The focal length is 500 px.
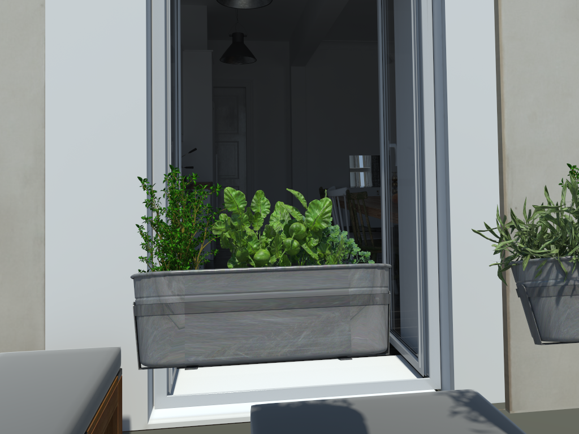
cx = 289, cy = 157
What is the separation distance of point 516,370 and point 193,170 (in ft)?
13.8

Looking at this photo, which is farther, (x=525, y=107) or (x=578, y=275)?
(x=525, y=107)

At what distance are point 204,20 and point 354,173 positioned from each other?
3.42 m

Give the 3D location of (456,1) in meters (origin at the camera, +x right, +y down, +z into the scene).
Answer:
(0.69, -0.65, 2.08)

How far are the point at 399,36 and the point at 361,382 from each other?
11506 mm

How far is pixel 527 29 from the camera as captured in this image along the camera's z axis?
2.01 metres

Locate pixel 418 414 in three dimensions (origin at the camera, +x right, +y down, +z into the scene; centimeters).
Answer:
(31, 61, 118)

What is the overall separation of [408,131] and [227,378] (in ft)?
36.8

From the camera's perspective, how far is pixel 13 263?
5.70ft

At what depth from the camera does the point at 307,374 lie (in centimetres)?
231

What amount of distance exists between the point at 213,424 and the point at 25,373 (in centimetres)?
75

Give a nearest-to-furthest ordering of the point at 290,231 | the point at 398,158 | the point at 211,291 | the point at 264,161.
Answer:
the point at 211,291 → the point at 290,231 → the point at 264,161 → the point at 398,158

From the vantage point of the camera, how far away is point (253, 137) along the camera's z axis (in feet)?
26.0

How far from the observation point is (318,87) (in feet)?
26.6

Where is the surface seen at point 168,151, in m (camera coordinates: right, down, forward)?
(-0.51, -0.02, 2.09)

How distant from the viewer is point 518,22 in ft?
6.59

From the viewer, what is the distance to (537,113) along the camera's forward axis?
201 centimetres

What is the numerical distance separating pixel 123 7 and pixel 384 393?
74.4 inches

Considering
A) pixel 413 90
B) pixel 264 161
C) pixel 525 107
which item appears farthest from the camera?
pixel 264 161

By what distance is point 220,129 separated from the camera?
7934mm

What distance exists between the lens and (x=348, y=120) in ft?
26.8

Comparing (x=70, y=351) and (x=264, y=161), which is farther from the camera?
(x=264, y=161)

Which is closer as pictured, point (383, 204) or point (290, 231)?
point (290, 231)
